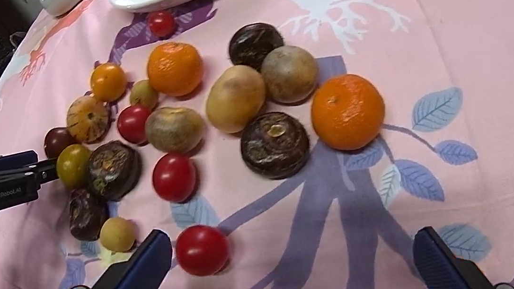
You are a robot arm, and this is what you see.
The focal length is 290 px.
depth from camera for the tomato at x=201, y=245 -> Estimated at 14.9 centimetres.
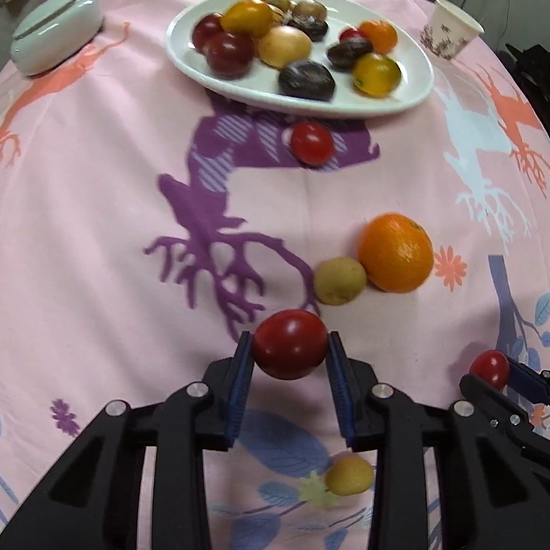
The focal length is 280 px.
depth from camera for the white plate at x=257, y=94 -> Estimated at 14.7 centimetres.
